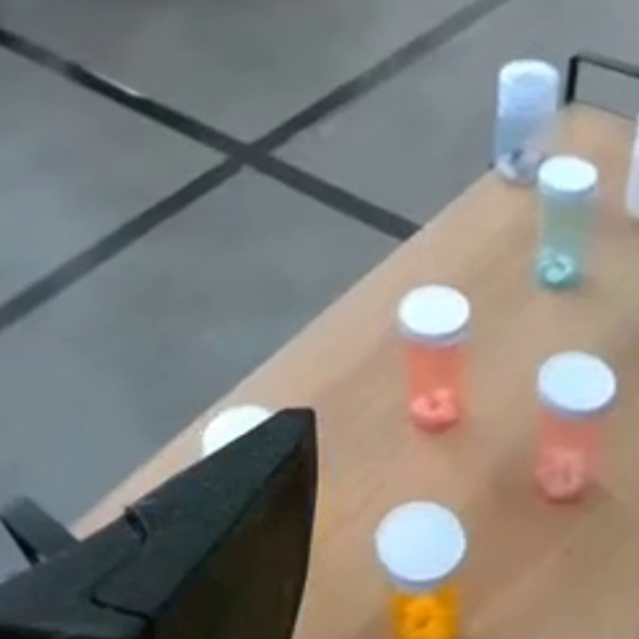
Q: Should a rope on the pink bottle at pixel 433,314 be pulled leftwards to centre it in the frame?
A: Yes
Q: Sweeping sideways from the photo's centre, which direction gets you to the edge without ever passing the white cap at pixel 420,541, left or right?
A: Left
